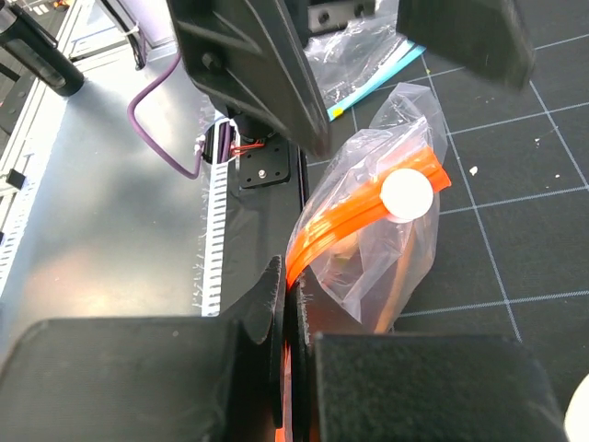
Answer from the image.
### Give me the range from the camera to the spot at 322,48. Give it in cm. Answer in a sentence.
It's roughly 53.2 centimeters from the lens.

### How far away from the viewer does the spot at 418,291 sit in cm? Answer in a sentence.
It's about 36.2 centimeters away.

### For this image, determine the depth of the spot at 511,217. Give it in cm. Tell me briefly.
Depth: 36.7 centimeters.

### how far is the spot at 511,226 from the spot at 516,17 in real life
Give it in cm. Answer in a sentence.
They're about 29.0 centimeters apart.

